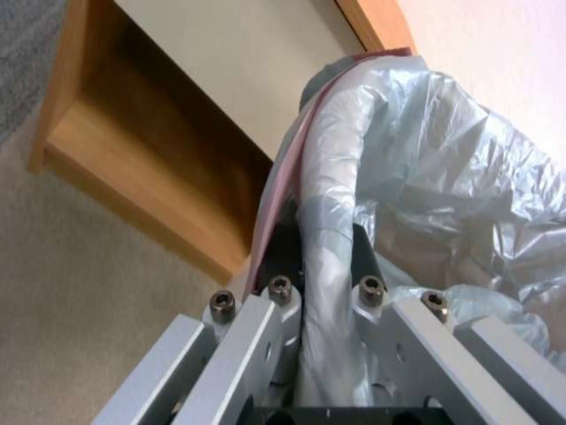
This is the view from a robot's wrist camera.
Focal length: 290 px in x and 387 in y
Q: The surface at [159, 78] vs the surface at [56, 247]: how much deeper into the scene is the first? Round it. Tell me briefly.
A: 15 cm behind.
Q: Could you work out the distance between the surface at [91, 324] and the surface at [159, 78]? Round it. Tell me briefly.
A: Best guess: 35 cm.
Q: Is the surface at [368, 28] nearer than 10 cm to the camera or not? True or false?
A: false
